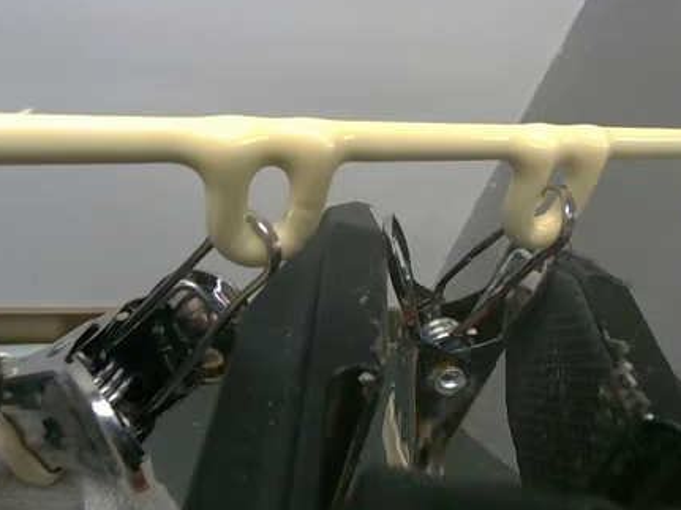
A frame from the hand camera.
Give me the range from the camera to the metal clip near (435, 354). Give it in cm. Format: JSON Answer: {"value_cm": 8.9}
How far is the metal clip near (435, 354) from point (447, 414)? Give it in cm. Format: JSON Answer: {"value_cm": 0.9}
Going by depth from the camera, is point (239, 251) the nearer one relative to point (552, 2)? Format: JSON Answer: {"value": true}
If I'm looking through this camera, how far away is point (569, 163)? Give it in cm. Format: JSON Answer: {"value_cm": 9.2}
How far are point (569, 163) and point (239, 251) from each other? Give it in cm. Format: JSON Answer: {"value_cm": 5.1}
Estimate how far from the lens point (677, 447) is. Give it in cm. Format: JSON Answer: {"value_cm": 6.1}
